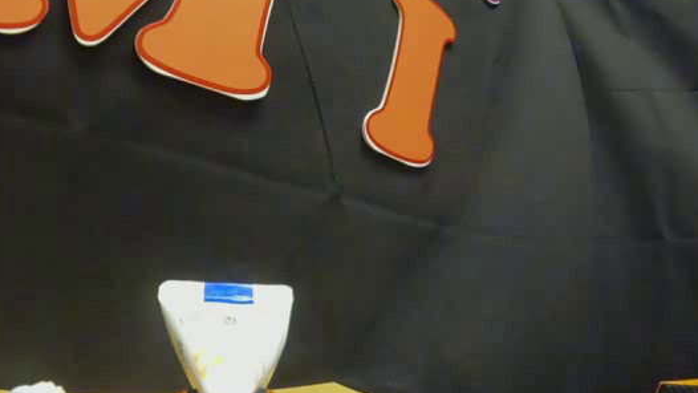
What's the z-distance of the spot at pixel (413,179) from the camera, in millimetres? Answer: About 666 mm from the camera.
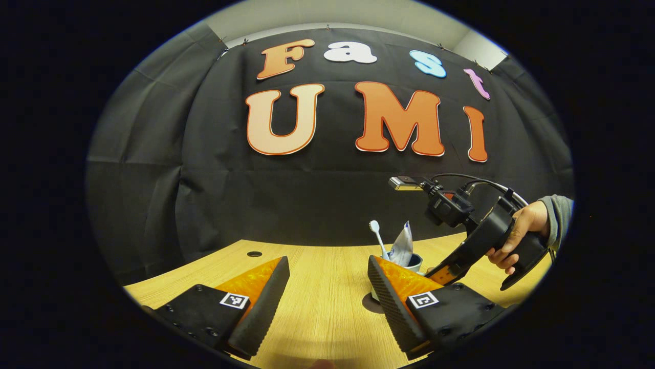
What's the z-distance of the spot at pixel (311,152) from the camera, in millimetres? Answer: About 552 mm from the camera.
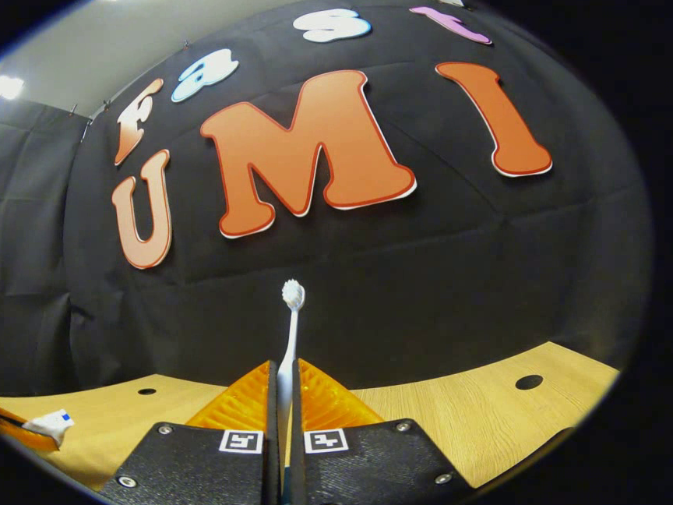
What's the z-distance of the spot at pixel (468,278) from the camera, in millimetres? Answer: About 376 mm from the camera.
